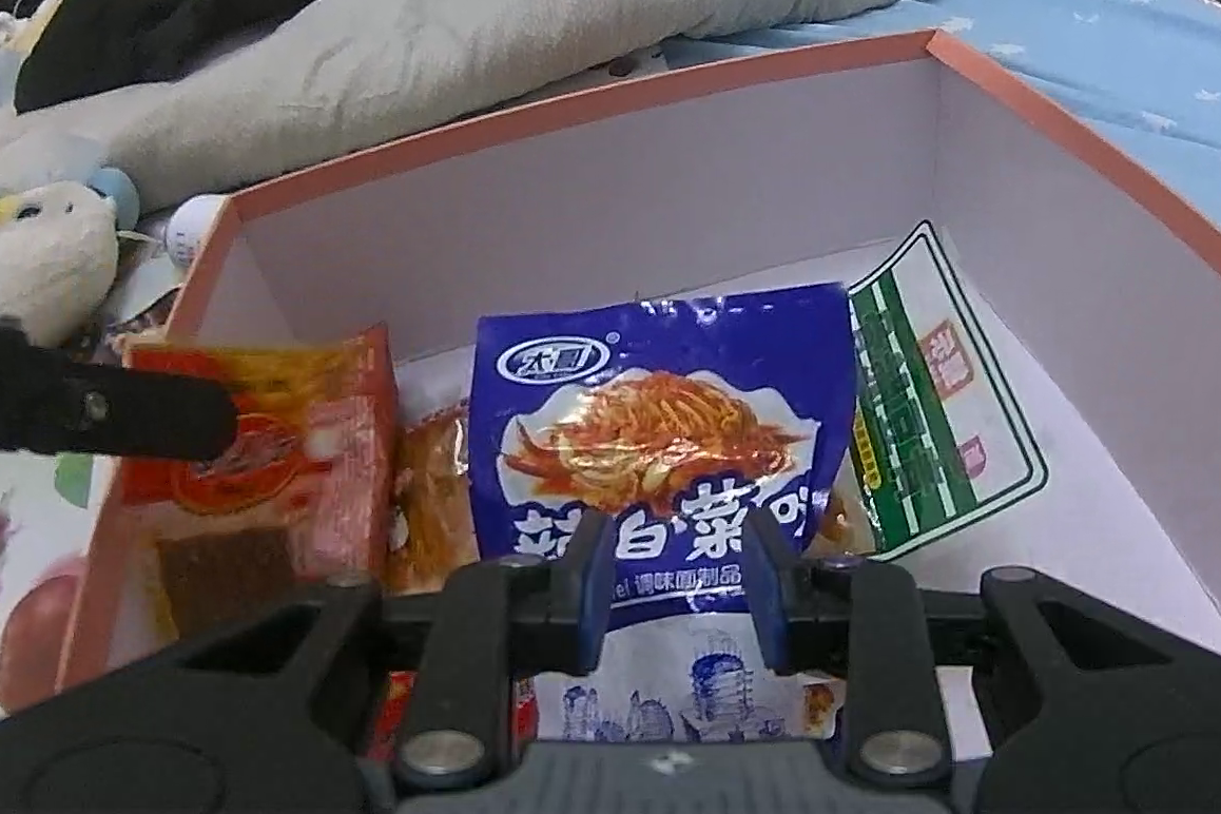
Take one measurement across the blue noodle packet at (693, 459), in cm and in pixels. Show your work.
Real span ≈ 10.5 cm
Endpoints: (470, 480), (847, 446)
Span in pixels = √((847 - 470)² + (480 - 446)²) = 379 px
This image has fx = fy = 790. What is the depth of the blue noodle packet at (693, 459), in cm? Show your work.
Depth = focal length · real span / span in pixels = 790 · 10.5 / 379 = 21.9 cm
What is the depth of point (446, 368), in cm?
37.6
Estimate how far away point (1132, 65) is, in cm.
53.1
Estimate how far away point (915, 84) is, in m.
0.345
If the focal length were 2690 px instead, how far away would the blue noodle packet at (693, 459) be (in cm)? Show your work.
Depth = focal length · real span / span in pixels = 2690 · 10.5 / 379 = 74.5 cm
